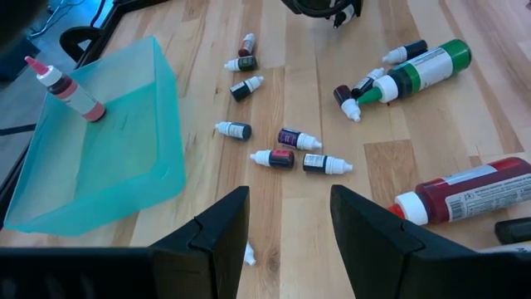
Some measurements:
Does moving the red bottle at <484, 189> a short way to the left in the image take it farther from the pink bottle at <63, 87>?

no

Would the red bottle at <484, 189> need a longer hook than the pink bottle at <63, 87> to pull it in to the camera?

no

If the photo is rotated 180 degrees, on which side of the pink bottle at <63, 87> does the red bottle at <484, 189> appear, left or right?

left

